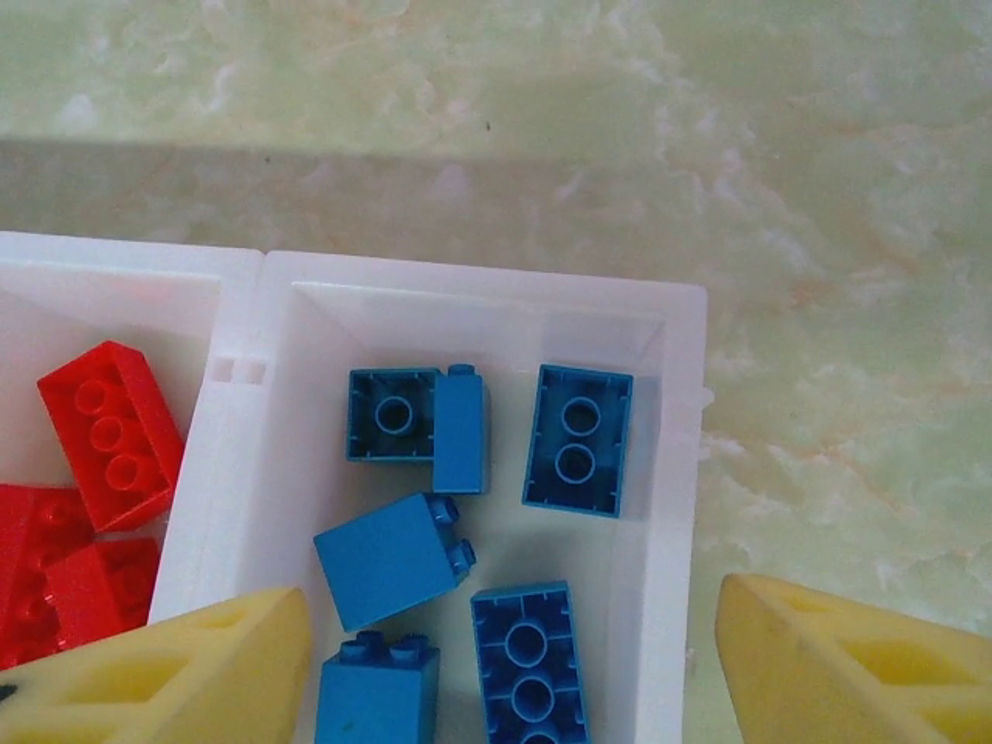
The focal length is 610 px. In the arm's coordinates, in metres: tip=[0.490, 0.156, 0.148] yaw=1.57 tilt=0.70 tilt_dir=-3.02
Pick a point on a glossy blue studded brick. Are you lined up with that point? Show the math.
Glossy blue studded brick: pixel (583, 403)
Going straight down, the gripper lands at: (548, 564)
Gap right in the picture ≈ 0.015 m
Gap up in the picture ≈ 0.054 m
Picture right, in the arm's axes = (cos(yaw), sin(yaw)) = (cos(1.57), sin(1.57)) = (0.001, 1.000)
Picture up, in the arm's axes = (-sin(yaw), cos(yaw)) = (-1.000, 0.001)
Move = gap right × picture right + gap up × picture up = 0.015 × (0.001, 1.000) + 0.054 × (-1.000, 0.001) = (-0.054, 0.015) m
Target = tip + move = (0.490, 0.156) + (-0.054, 0.015) = (0.436, 0.171) m
Length of the move = √((-0.054)² + 0.015²) = 0.056 m
Lined up (within 0.02 m)? 0.056 ≥ 0.02, so no
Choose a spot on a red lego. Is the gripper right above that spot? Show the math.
Red lego: pixel (118, 434)
Going straight down, the gripper lands at: (548, 564)
Gap right in the picture ≈ -0.157 m
Gap up in the picture ≈ 0.050 m
Picture right, in the arm's axes = (cos(yaw), sin(yaw)) = (cos(1.57), sin(1.57)) = (0.001, 1.000)
Picture up, in the arm's axes = (-sin(yaw), cos(yaw)) = (-1.000, 0.001)
Move = gap right × picture right + gap up × picture up = -0.157 × (0.001, 1.000) + 0.050 × (-1.000, 0.001) = (-0.050, -0.157) m
Target = tip + move = (0.490, 0.156) + (-0.050, -0.157) = (0.440, -0.001) m
Length of the move = √((-0.050)² + (-0.157)²) = 0.165 m
Lined up (within 0.02 m)? 0.165 ≥ 0.02, so no
